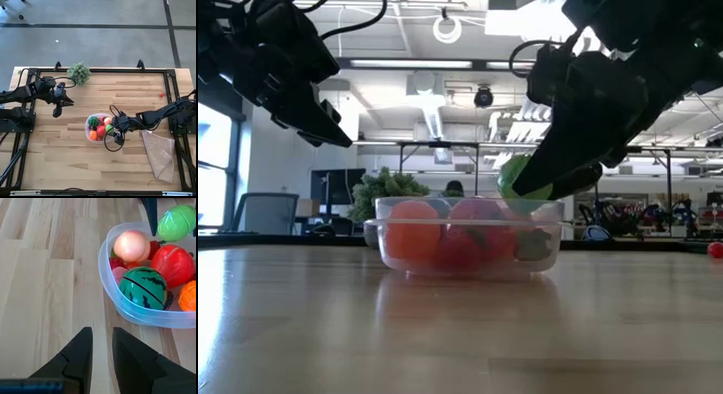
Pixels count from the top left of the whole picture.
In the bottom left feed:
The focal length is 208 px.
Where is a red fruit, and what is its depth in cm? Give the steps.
Position in the image: (173, 263)
Edges: (159, 248), (188, 280)
Span in the image = √((188 - 159)² + (280 - 248)²) = 43 px
Actual span ≈ 5.6 cm
Depth = focal length · actual span / span in the image = 208 · 5.6 / 43 = 27.1 cm
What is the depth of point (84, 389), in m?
0.065
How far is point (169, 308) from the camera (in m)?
0.278
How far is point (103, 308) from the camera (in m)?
0.285
